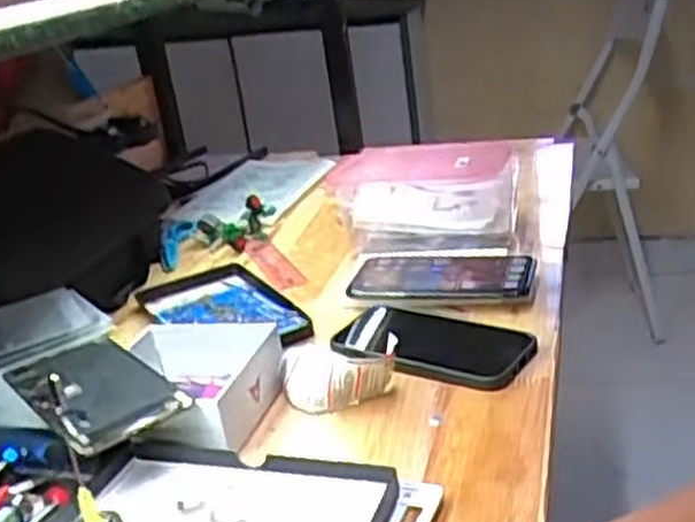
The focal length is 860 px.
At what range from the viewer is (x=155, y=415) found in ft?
1.678

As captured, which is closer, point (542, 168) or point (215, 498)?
point (215, 498)

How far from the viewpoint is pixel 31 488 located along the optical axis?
1.725 feet

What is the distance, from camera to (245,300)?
736mm

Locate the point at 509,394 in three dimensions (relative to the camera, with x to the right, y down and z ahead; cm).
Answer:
(11.0, 9.1, 57.5)

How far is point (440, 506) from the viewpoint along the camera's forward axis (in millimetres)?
471

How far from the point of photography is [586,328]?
183.3cm

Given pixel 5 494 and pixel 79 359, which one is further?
pixel 79 359

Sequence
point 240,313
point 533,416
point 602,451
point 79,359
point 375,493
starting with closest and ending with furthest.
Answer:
point 375,493
point 533,416
point 79,359
point 240,313
point 602,451

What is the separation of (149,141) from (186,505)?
0.593 m

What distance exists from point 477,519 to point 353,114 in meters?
0.697

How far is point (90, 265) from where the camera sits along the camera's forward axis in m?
0.797

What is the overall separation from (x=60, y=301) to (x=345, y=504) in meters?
0.281

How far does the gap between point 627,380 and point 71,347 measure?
1.403 metres

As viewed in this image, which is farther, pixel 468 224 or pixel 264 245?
pixel 264 245

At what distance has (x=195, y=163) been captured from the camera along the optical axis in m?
1.106

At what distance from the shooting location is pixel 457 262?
0.712 meters

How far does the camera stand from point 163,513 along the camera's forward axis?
50.7 centimetres

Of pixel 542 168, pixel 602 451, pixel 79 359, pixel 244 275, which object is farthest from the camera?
pixel 602 451

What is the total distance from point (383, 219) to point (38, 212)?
1.000 ft

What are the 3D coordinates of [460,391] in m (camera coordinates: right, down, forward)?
(0.076, 0.088, 0.577)

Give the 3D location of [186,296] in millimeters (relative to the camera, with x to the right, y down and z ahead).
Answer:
(-141, 31, 785)

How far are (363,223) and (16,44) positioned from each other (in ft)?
1.173
